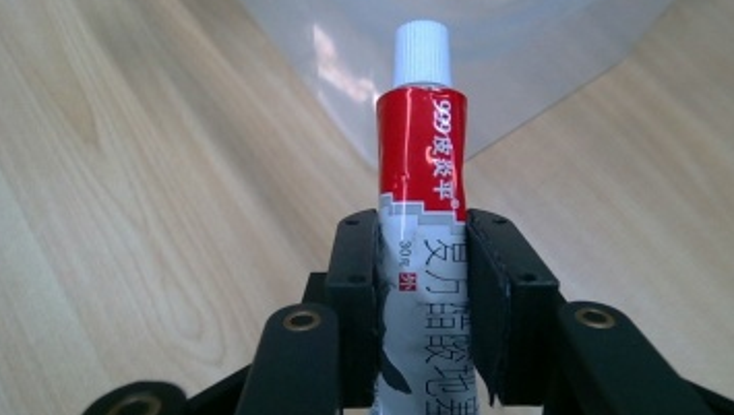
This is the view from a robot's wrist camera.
Along the viewing direction, how far away is the point at (557, 89)? Roughly is fine. Reply in plain English. Looks like 23 centimetres.
Would you say the tube at (420, 224) sits under 5.7 centimetres away from the camera? no
Say the depth of the box wall at (528, 38). Roughly is fine. Reply in plain English. Approximately 24 centimetres.
Tell which is farther away: the point at (579, 356) or the point at (205, 114). Reply in plain English. The point at (205, 114) is further away.
which is deeper the point at (271, 166) or the point at (505, 232)
Reply in plain English. The point at (271, 166) is the farther one.
For this image, is the point at (495, 98) less than 40 centimetres away from the camera? yes
Depth of the point at (166, 75) from the viewer? Roughly is fine. Reply in plain English. The depth is 23 centimetres.
